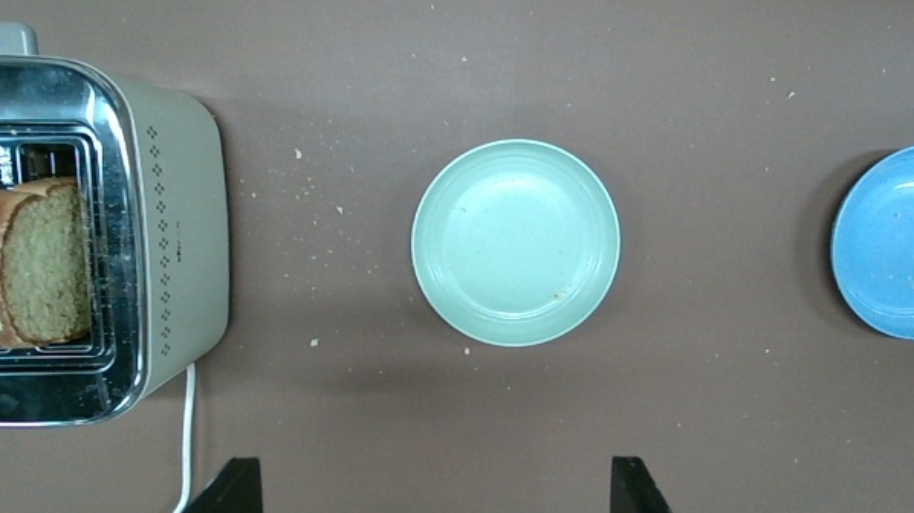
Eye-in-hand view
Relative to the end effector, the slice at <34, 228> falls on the left.
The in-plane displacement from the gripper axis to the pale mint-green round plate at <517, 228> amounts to 50 millimeters right and 43 millimeters up.
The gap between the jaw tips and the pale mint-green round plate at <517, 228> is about 426 millimeters.
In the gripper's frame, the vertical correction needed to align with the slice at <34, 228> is 56 millimeters up.
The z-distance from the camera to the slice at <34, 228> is 362 millimeters.
